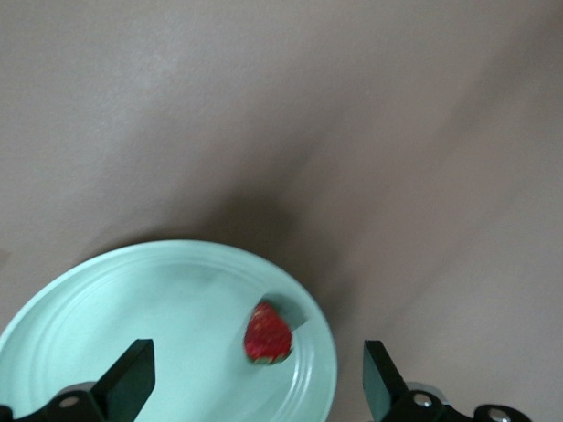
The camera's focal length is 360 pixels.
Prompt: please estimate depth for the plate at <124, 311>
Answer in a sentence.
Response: The plate at <124, 311> sits about 211 mm away.

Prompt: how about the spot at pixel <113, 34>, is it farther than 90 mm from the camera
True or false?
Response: true

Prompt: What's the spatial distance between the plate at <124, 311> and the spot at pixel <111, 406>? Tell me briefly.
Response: approx 106 mm

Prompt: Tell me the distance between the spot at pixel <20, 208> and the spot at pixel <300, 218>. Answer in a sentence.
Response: It comes to 159 mm.

